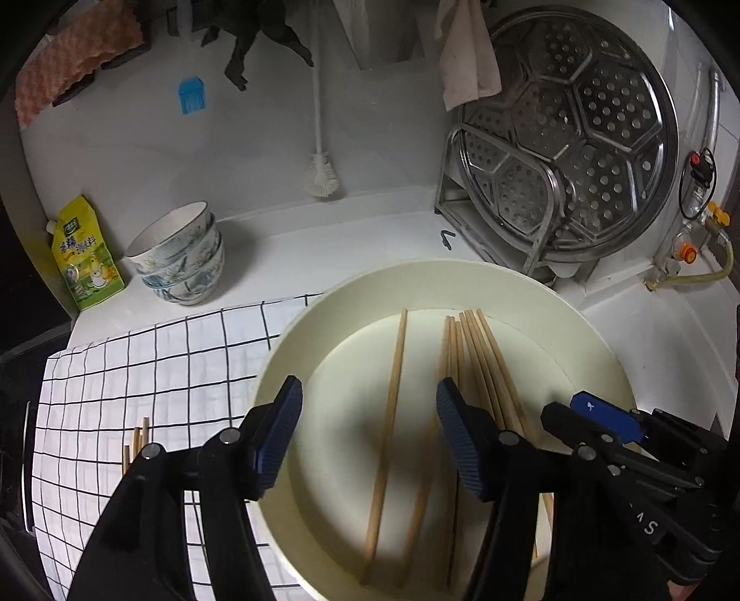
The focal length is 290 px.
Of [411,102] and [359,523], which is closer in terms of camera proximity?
[359,523]

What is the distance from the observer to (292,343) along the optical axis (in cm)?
19.6

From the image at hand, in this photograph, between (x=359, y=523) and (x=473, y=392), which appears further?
(x=473, y=392)

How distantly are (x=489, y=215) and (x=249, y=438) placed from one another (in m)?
0.364

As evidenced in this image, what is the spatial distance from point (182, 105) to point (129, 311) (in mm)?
293

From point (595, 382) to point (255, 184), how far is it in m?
0.466

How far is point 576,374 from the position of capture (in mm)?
216

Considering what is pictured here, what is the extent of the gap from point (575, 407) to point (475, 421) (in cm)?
12.5

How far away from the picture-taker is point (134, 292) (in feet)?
1.085

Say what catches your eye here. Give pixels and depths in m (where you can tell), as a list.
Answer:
- checked cloth (153, 370): 0.244 m
- white counter (352, 236): 0.406 m
- round steamer tray (597, 130)
- shiny metal rack (504, 222): 0.316 m
- white wall (139, 153)
- white brush (322, 176): 0.354 m

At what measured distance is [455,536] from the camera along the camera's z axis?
0.144 m

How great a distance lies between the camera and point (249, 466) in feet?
0.222

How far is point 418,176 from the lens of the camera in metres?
0.416

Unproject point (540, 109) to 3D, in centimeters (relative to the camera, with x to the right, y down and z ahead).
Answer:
(18.7, -21.8, 20.7)

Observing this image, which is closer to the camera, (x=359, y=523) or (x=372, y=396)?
(x=359, y=523)

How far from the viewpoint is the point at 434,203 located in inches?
17.58

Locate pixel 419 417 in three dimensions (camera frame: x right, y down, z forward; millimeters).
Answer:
(40, 84, 209)

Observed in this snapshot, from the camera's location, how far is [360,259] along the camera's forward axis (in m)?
0.372
